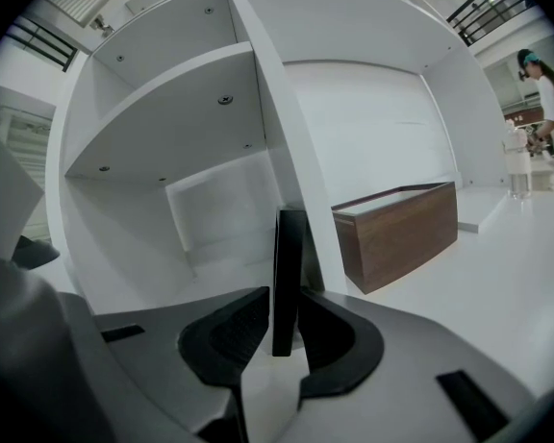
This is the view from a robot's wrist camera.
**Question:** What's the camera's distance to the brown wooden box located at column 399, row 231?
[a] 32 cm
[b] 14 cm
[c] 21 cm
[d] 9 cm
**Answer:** [b]

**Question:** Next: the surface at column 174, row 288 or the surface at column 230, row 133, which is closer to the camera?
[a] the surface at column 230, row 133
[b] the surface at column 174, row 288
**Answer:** [a]

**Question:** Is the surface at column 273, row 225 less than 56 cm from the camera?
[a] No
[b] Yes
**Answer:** [b]

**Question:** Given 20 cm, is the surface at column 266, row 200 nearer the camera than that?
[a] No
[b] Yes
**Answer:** [a]

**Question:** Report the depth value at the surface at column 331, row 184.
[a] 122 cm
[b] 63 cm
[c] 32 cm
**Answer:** [c]

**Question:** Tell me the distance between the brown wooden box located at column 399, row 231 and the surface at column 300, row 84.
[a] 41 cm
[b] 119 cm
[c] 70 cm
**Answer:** [a]

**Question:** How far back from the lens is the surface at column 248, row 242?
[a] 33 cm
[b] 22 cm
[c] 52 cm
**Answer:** [a]

